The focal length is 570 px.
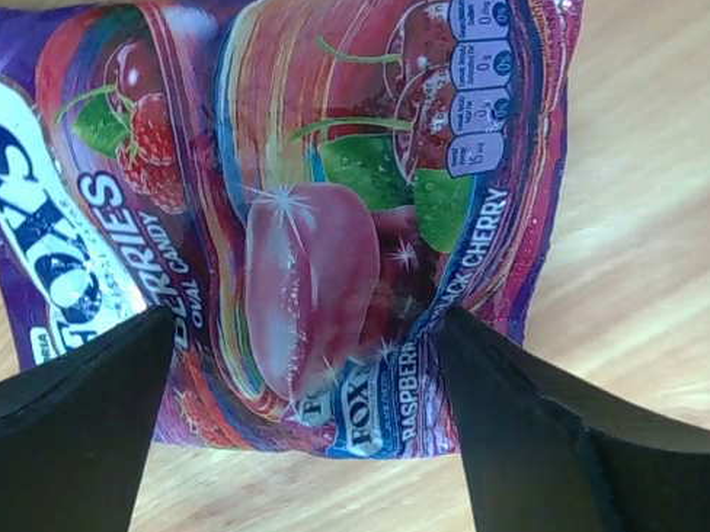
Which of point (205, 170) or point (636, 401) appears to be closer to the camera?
point (205, 170)

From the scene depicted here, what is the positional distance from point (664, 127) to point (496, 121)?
0.162ft

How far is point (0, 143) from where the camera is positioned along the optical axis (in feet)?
0.408

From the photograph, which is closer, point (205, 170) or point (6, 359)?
point (205, 170)

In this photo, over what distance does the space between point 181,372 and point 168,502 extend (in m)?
0.084

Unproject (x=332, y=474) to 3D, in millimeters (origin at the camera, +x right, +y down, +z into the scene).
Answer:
(-7, 67, 183)

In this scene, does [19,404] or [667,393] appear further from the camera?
[667,393]

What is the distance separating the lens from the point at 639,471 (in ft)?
0.191

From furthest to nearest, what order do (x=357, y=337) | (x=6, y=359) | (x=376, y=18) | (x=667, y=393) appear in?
1. (x=6, y=359)
2. (x=667, y=393)
3. (x=357, y=337)
4. (x=376, y=18)

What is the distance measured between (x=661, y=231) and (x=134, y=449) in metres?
0.134

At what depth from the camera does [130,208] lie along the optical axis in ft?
0.405

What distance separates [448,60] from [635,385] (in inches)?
4.22

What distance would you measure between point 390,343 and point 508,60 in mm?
64

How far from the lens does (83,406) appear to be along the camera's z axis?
0.310 ft

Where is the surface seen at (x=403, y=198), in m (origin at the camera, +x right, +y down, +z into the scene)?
(0.010, -0.014, 0.117)

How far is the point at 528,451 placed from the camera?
8.9cm

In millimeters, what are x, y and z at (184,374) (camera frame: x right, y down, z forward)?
(-42, 26, 137)

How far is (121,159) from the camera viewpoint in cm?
11.9

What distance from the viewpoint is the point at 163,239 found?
0.125 metres

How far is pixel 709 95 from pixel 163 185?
125 millimetres

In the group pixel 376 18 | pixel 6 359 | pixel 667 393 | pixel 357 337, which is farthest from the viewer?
pixel 6 359

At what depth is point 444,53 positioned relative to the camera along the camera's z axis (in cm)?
10.7

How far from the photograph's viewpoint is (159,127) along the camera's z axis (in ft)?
0.378
